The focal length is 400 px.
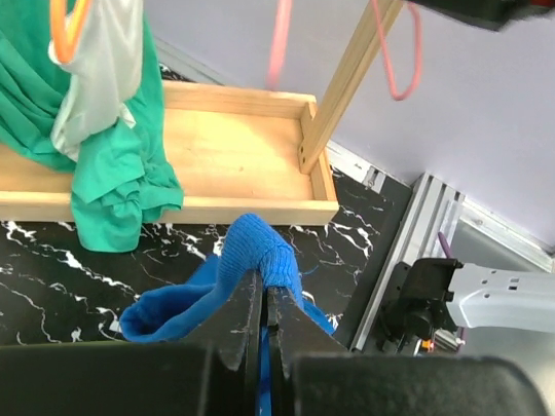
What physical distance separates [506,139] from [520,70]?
4.79 inches

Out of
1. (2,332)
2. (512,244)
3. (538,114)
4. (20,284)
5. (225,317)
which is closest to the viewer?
(225,317)

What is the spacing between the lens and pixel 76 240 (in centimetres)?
54.2

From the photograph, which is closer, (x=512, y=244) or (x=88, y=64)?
(x=88, y=64)

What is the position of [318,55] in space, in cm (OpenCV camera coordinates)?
(6.9, -26.0, 69.9)

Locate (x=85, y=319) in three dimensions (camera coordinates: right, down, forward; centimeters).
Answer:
(-24.2, 14.1, 49.4)

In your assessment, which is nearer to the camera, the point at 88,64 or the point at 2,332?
the point at 88,64

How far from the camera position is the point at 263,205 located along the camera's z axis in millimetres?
583

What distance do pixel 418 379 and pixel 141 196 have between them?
0.529 metres

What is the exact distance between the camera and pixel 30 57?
18.51 inches

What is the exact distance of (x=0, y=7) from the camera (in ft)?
1.361

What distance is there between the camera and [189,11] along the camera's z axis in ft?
2.465

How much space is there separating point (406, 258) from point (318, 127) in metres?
0.261

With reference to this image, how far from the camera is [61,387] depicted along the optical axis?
0.101 ft

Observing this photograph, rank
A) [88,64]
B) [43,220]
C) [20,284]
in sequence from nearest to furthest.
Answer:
1. [88,64]
2. [20,284]
3. [43,220]

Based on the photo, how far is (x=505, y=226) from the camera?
76.1 cm

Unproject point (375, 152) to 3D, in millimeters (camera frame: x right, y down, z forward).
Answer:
(190, -107, 783)

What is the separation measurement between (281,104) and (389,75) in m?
0.188

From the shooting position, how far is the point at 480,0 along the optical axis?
0.251 m

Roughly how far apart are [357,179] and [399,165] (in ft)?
0.348

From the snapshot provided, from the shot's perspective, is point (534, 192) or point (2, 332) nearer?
point (2, 332)

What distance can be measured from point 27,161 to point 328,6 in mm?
505

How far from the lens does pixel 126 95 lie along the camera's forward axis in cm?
50.3
